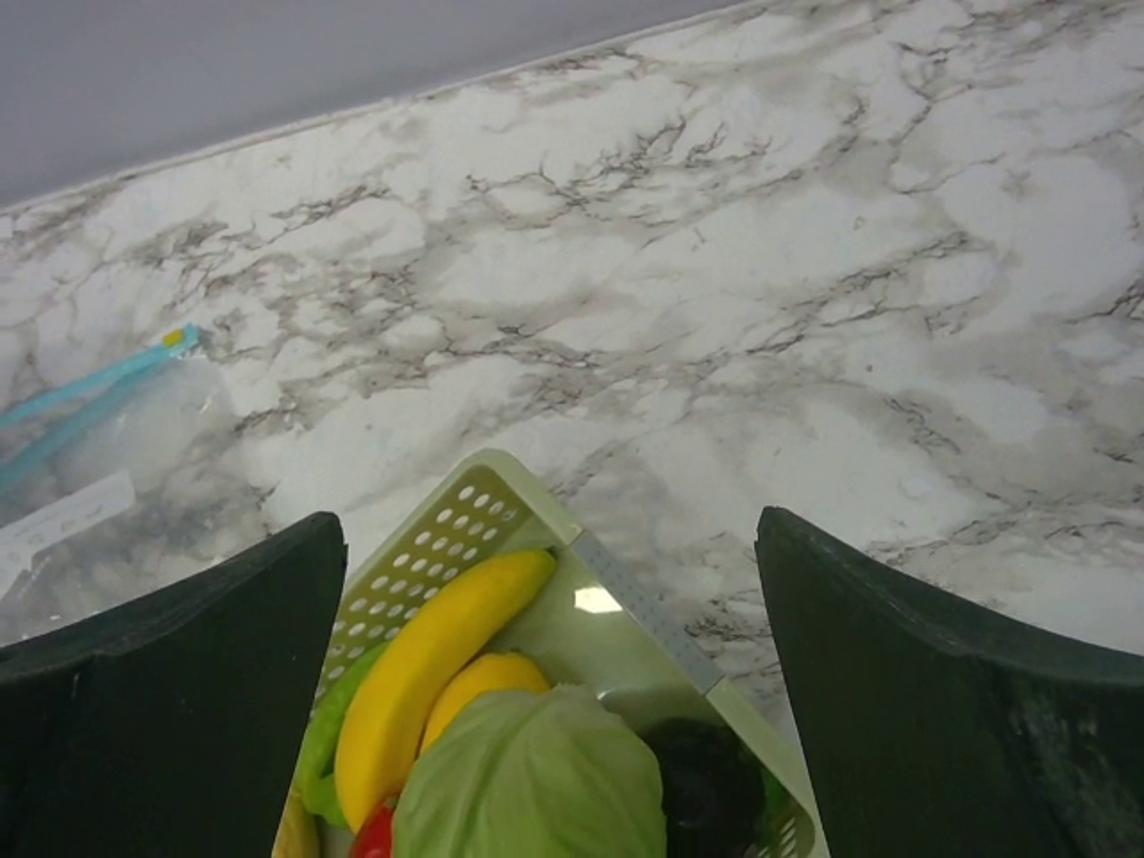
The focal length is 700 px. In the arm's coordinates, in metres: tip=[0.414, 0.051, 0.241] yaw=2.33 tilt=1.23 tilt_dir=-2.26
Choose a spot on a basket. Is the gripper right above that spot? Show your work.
Basket: pixel (594, 630)
Going straight down, the gripper lands at: (704, 615)
Offset right in the image: about -0.056 m
Offset up in the image: about -0.006 m
Image right, in the arm's axes = (cos(yaw), sin(yaw)) = (cos(2.33), sin(2.33)) = (-0.688, 0.725)
Image up, in the arm's axes = (-sin(yaw), cos(yaw)) = (-0.725, -0.688)
Move = offset right * image right + offset up * image up = -0.056 * (-0.688, 0.725) + (-0.006) * (-0.725, -0.688) = (0.043, -0.036) m
Goal = tip + move = (0.414, 0.051) + (0.043, -0.036) = (0.457, 0.015) m
Distance to move = sqrt(0.043^2 + (-0.036)^2) = 0.056 m
Lined up (within 0.02 m)? 0.056 >= 0.02, so no
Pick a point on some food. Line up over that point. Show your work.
Food: pixel (386, 715)
Going straight down, the gripper lands at: (704, 615)
Offset right in the image: about -0.131 m
Offset up in the image: about -0.045 m
Image right, in the arm's axes = (cos(yaw), sin(yaw)) = (cos(2.33), sin(2.33)) = (-0.688, 0.725)
Image up, in the arm's axes = (-sin(yaw), cos(yaw)) = (-0.725, -0.688)
Move = offset right * image right + offset up * image up = -0.131 * (-0.688, 0.725) + (-0.045) * (-0.725, -0.688) = (0.123, -0.064) m
Goal = tip + move = (0.414, 0.051) + (0.123, -0.064) = (0.537, -0.013) m
Distance to move = sqrt(0.123^2 + (-0.064)^2) = 0.139 m
Lined up before moving (within 0.02 m)? 0.139 >= 0.02, so no
